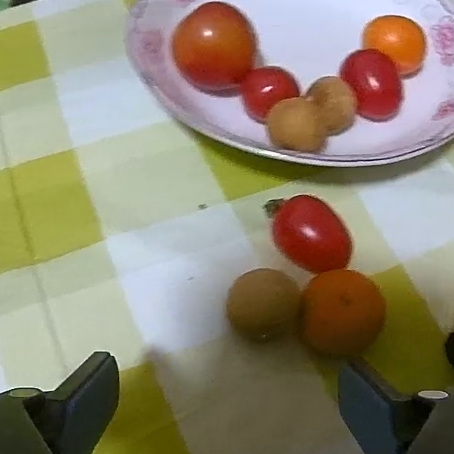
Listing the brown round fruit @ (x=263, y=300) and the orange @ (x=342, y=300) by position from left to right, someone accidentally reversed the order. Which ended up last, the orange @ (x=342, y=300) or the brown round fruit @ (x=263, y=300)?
The brown round fruit
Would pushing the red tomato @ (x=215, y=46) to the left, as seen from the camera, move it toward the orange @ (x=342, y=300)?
No
